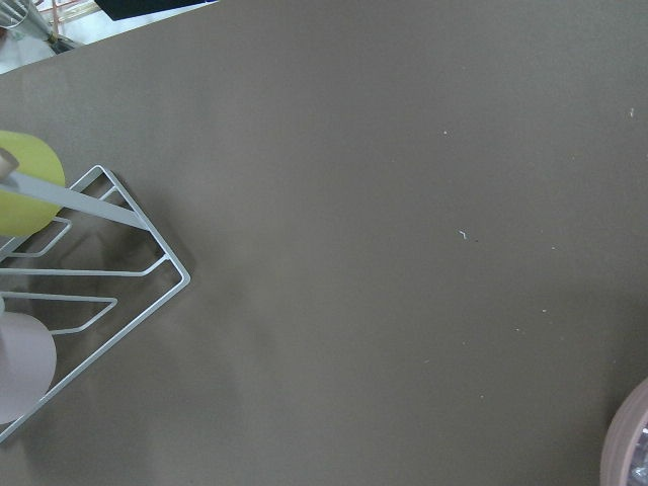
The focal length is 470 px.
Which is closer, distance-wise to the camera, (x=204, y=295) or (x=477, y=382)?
(x=477, y=382)

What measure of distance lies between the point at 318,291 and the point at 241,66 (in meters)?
0.211

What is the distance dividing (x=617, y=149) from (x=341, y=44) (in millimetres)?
242

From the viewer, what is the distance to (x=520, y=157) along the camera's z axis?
38.2 cm

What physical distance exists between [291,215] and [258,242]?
3.6cm

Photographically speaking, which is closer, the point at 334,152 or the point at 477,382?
the point at 477,382

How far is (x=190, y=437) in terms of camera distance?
0.389 metres

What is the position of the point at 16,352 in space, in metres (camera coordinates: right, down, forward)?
(-0.195, 0.068, 0.297)

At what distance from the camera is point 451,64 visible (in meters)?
0.397

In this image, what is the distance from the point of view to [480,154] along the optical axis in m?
0.386

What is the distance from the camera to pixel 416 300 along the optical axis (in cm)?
38.0

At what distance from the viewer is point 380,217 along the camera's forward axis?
15.37 inches

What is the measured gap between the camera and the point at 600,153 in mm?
375

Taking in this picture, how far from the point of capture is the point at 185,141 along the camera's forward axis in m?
0.418

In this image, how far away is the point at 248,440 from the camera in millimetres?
383

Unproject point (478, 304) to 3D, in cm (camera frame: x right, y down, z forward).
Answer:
(12.2, 4.6, 37.4)

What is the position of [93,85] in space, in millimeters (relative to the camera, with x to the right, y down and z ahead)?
(-213, -148, 434)

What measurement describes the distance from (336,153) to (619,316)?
0.257 metres

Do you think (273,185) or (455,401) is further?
(273,185)

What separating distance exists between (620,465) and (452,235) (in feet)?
0.618

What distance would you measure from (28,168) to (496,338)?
14.13 inches
